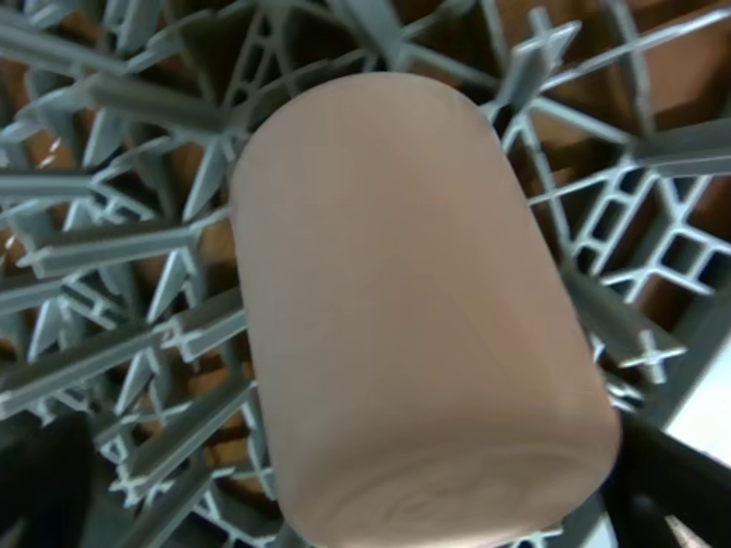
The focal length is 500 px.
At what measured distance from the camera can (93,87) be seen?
5.17 inches

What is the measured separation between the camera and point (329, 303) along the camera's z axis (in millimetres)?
84

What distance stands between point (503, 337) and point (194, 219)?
16.9 cm

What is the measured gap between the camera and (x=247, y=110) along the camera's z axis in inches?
7.75

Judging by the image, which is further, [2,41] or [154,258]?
[154,258]

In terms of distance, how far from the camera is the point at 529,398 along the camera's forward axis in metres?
0.076

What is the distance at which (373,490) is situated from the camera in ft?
0.252

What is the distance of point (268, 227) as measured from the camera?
0.319 ft

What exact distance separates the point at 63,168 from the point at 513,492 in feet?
0.705

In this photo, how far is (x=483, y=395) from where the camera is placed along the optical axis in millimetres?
75

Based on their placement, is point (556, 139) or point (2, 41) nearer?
point (2, 41)

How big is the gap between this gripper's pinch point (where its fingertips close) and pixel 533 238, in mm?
55

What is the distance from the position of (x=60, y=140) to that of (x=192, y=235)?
7.9cm

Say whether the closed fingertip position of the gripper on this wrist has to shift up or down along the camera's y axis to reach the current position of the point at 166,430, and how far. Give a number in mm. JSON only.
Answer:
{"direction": "down", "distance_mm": 20}

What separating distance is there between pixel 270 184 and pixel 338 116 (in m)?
0.020

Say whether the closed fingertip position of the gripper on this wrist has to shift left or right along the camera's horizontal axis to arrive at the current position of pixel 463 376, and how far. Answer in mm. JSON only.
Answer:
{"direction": "right", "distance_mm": 19}

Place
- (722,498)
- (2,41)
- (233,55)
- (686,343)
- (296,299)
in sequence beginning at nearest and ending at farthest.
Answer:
(722,498), (296,299), (2,41), (686,343), (233,55)

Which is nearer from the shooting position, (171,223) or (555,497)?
(555,497)

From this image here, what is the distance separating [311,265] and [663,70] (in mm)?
163

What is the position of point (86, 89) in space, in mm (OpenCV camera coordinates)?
(-76, -50, 131)

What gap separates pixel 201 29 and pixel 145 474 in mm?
168

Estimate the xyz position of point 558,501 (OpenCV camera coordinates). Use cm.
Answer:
(3.3, 3.9, 8.6)

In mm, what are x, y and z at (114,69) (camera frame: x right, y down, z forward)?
(-106, -86, 203)

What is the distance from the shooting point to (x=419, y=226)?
0.087 m

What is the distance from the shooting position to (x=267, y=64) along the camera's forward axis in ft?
0.634

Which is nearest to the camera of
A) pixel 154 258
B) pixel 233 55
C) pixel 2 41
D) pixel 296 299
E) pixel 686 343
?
pixel 296 299

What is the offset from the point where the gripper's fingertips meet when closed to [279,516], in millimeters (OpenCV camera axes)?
(-40, 88, 151)
